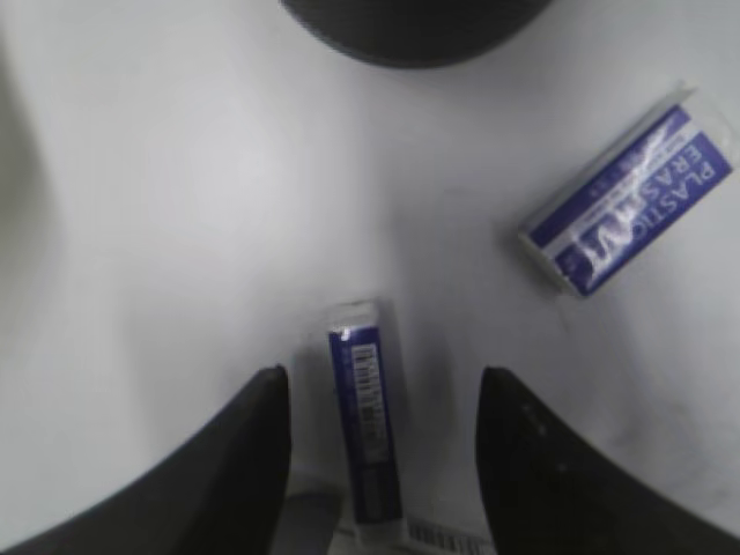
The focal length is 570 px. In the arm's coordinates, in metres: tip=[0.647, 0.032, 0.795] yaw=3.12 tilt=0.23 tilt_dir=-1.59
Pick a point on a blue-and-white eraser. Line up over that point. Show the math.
Blue-and-white eraser: at (364, 428)
Going straight down, the gripper lands at: (382, 414)
Gap right in the image ≈ -0.004 m
Gap up in the image ≈ -0.003 m
Image right, in the arm's axes = (cos(yaw), sin(yaw)) = (cos(3.12), sin(3.12)) = (-1.000, 0.022)
Image up, in the arm's axes = (-sin(yaw), cos(yaw)) = (-0.022, -1.000)
Move = gap right · image right + gap up · image up = -0.004 · (-1.000, 0.022) + (-0.003) · (-0.022, -1.000) = (0.004, 0.003) m
Goal = tip + move = (0.647, 0.032) + (0.004, 0.003) = (0.651, 0.035) m
Length of the move = √(0.004² + 0.003²) = 0.005 m
Already lined up (within 0.02 m)? 0.005 < 0.02, so yes
